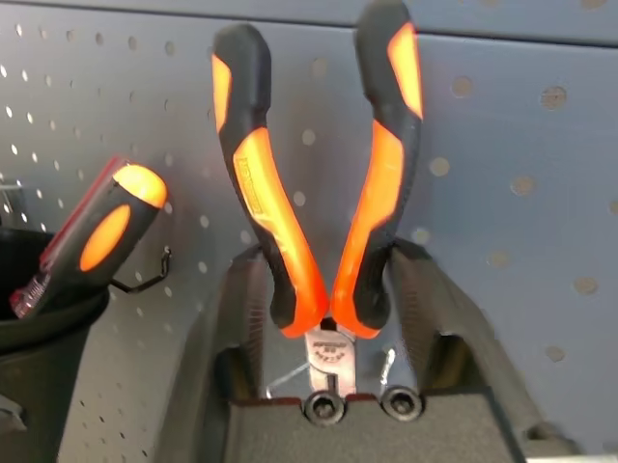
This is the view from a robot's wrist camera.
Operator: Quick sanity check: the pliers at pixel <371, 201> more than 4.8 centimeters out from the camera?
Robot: Yes
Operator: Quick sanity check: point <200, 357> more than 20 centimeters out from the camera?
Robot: No
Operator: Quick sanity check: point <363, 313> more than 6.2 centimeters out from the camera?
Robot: Yes
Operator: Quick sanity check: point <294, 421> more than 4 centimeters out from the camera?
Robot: Yes
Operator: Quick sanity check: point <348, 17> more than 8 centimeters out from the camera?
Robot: Yes
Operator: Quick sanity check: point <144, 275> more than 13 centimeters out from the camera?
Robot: Yes
